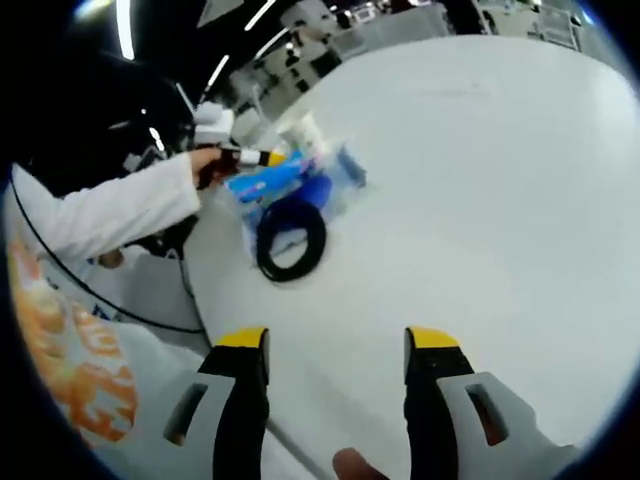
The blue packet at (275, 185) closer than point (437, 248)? no
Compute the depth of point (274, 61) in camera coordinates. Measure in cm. It's 300.6 cm away.
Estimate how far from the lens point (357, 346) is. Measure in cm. It's about 16.6 cm away.
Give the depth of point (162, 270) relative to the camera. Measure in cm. I'd say 41.6 cm.
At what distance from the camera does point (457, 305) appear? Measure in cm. Its depth is about 13.8 cm.
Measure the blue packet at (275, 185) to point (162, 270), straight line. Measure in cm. Straight line: 41.2 cm.
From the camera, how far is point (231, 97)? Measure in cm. About 343.6 cm from the camera.
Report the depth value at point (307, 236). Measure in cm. Estimated at 25.4 cm.
